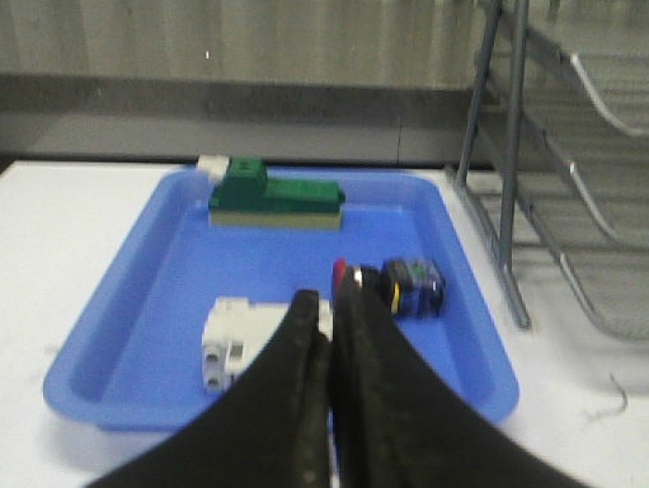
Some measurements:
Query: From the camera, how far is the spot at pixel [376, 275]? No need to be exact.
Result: about 45 cm
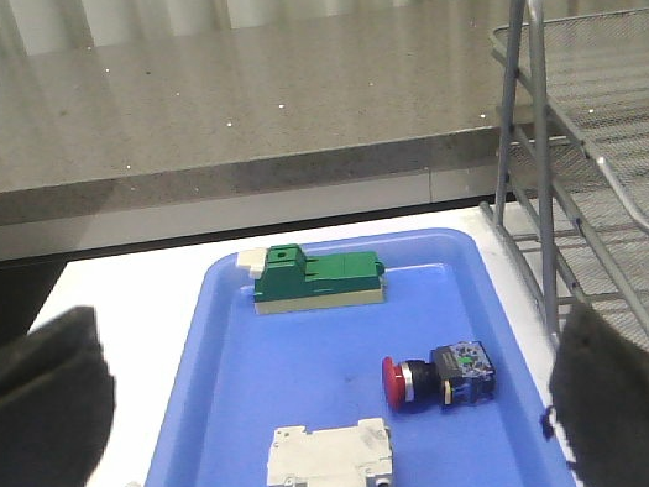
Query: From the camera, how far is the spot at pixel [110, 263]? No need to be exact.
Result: about 68 cm
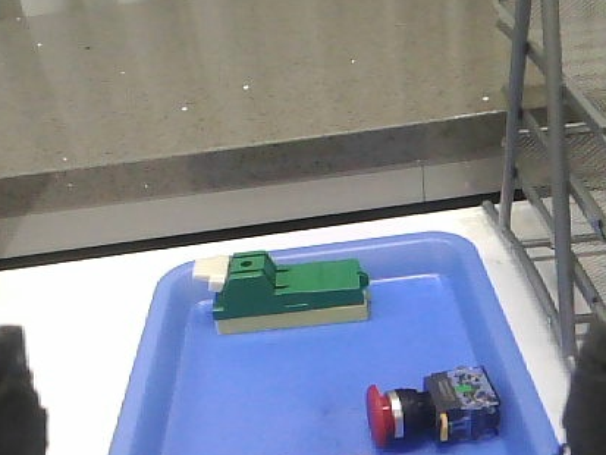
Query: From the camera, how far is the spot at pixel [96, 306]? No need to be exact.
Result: about 62 cm
